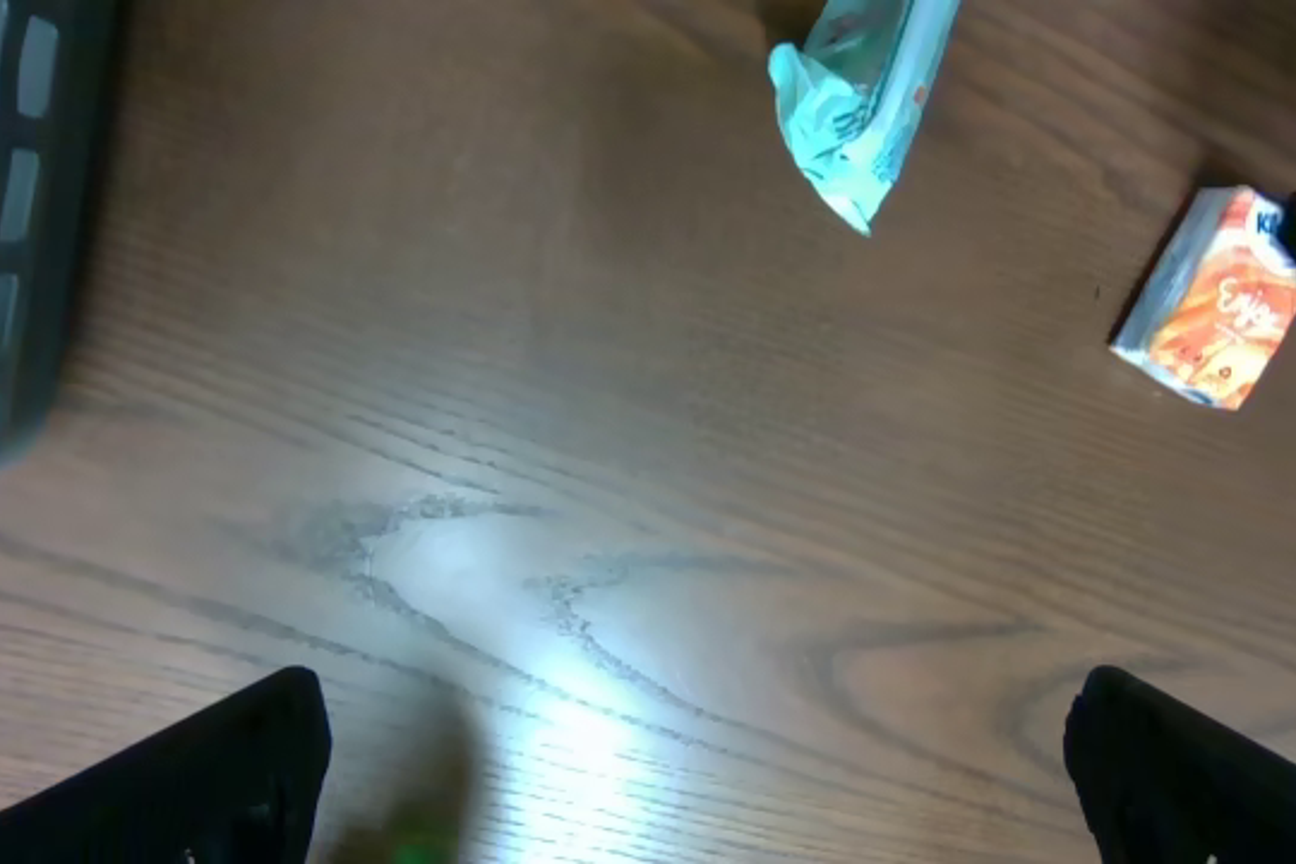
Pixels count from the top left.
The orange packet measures 5.6 centimeters across.
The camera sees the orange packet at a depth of 30.1 centimeters.
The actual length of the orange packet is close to 7.8 centimeters.
